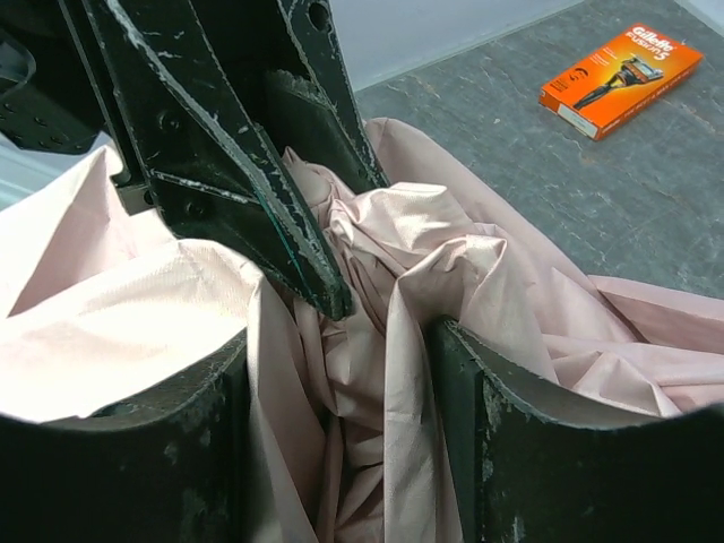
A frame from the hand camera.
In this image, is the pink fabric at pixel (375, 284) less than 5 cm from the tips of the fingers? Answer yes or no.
Yes
